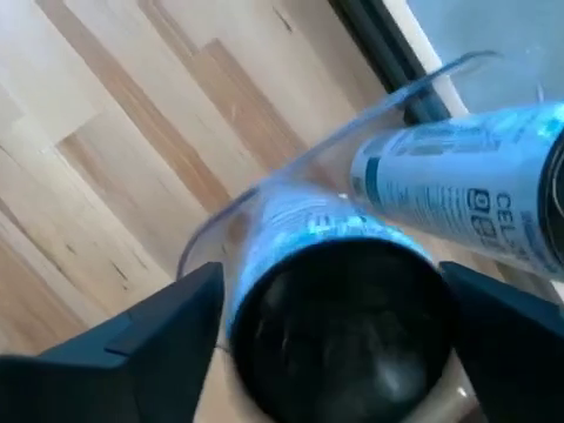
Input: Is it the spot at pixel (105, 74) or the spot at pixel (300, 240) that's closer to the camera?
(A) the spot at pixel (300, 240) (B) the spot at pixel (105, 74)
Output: (A) the spot at pixel (300, 240)
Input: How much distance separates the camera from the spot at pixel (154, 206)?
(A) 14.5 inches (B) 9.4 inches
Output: (B) 9.4 inches
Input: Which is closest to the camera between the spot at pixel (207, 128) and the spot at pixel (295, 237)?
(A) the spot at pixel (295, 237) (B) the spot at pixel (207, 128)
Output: (A) the spot at pixel (295, 237)
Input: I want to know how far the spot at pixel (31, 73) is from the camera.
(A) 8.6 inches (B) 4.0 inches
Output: (A) 8.6 inches
